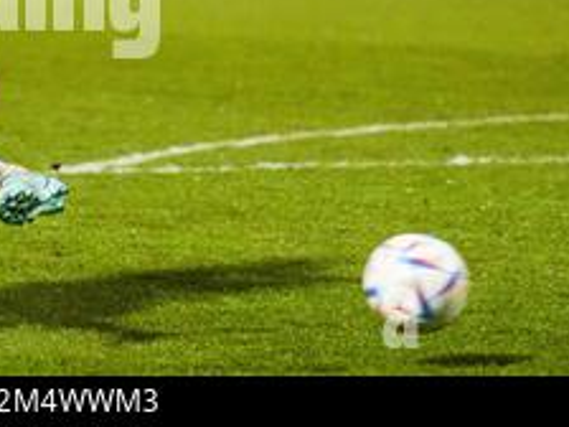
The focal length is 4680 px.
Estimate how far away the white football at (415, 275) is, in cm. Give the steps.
Opposite edges: (361, 280), (469, 280)
True size ~ 32.8 cm
Apparent size = 469 - 361 = 108 px
Depth = focal length * true size / apparent size = 4680 * 32.8 / 108 = 1421.3 cm
